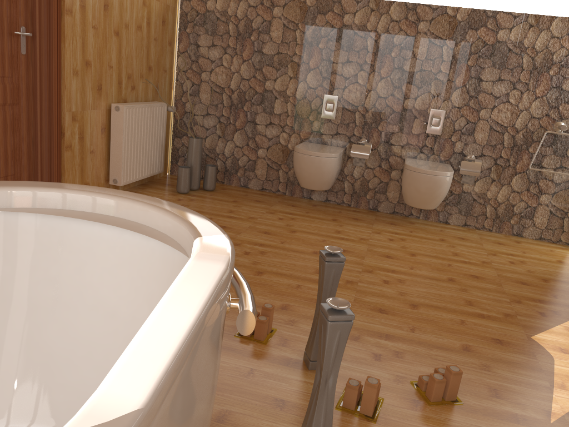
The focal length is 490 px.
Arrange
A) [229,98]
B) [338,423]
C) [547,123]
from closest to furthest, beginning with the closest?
[338,423] → [547,123] → [229,98]

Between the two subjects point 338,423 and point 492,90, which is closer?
point 338,423

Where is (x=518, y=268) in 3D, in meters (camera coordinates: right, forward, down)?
(1.58, 3.32, 0.37)

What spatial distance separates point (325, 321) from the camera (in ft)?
4.38

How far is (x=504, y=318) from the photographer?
2.53m

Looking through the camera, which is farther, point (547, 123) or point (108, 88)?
point (547, 123)

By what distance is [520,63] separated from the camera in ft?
12.4

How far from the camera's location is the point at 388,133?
4129mm

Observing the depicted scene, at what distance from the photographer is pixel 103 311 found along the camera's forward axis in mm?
1347

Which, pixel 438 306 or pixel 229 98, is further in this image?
pixel 229 98

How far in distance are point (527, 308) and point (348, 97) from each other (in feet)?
7.31

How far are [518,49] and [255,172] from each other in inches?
92.3

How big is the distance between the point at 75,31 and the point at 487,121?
307 centimetres

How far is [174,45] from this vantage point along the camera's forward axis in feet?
14.4

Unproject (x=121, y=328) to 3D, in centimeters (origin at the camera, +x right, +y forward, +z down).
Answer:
(-44, 132, 31)

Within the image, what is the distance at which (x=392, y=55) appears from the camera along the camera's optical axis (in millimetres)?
3977

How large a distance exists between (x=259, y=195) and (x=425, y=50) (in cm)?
181

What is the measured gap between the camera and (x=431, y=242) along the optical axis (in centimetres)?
364

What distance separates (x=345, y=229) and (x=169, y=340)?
2.98 metres

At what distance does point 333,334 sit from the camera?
4.39 feet

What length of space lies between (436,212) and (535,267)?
0.99 metres

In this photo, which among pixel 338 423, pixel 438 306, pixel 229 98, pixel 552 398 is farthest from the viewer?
pixel 229 98

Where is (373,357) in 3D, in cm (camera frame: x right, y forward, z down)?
(36, 201, 59)
